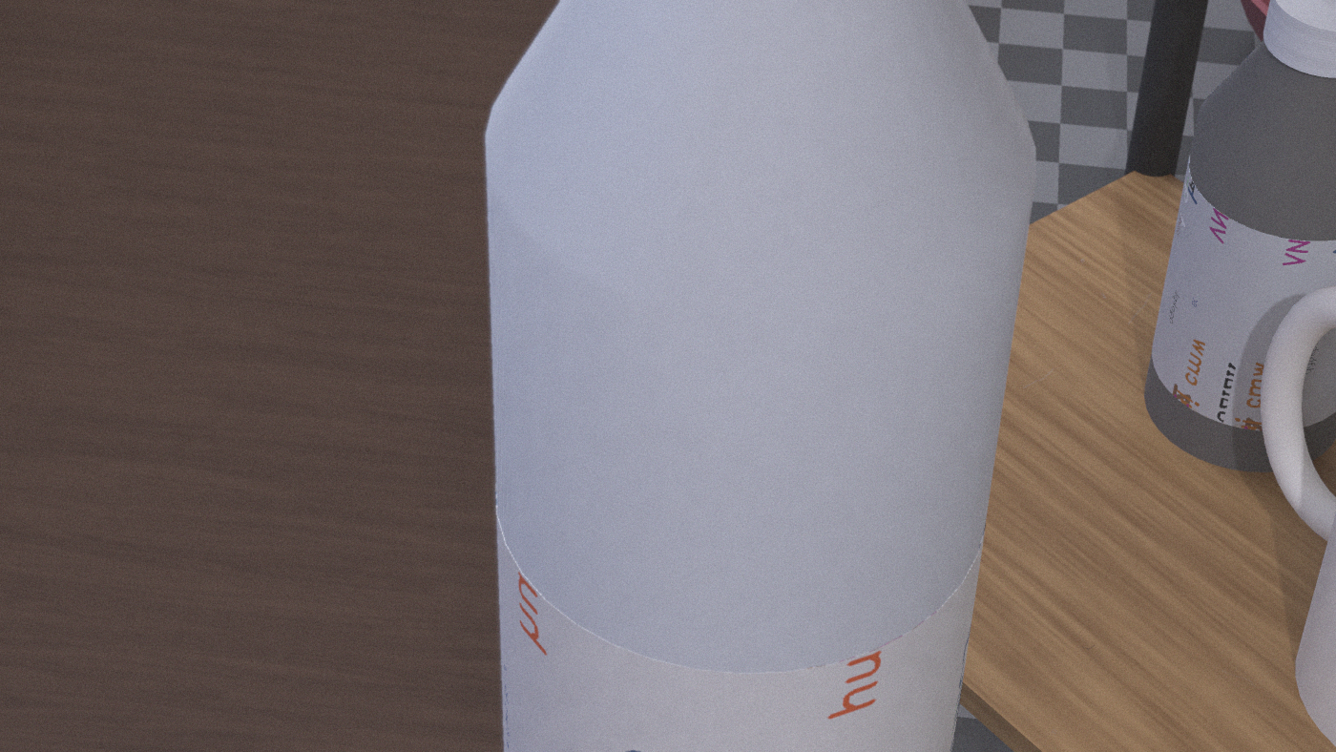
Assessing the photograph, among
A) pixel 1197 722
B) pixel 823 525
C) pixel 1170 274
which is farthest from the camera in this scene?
pixel 1170 274

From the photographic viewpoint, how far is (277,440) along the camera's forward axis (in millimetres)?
1951

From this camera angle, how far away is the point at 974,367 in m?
0.405

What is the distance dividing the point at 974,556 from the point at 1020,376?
0.871ft

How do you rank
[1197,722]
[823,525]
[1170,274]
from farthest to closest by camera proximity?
[1170,274]
[1197,722]
[823,525]

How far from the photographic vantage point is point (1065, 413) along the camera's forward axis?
698 millimetres

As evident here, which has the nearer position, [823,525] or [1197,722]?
[823,525]

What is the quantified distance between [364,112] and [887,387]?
75.46 inches

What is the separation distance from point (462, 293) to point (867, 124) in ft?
5.658

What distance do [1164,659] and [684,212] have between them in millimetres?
298

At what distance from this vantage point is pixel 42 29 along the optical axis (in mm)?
2356

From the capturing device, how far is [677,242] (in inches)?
14.82

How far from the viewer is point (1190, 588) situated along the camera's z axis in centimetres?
65.0

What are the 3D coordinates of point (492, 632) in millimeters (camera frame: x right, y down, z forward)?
(-123, 181, 1809)

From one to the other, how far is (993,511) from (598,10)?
1.034ft

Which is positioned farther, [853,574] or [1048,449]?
[1048,449]

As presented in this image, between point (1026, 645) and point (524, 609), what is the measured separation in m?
0.217

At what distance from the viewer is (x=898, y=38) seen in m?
0.374

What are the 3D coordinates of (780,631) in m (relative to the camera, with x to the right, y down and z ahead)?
(0.018, 0.042, 0.422)

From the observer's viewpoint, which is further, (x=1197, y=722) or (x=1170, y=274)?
(x=1170, y=274)

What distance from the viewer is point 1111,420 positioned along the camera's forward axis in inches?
27.41

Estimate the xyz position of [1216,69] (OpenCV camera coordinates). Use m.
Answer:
(0.179, -0.100, 0.836)

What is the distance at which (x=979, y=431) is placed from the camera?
42.0 cm
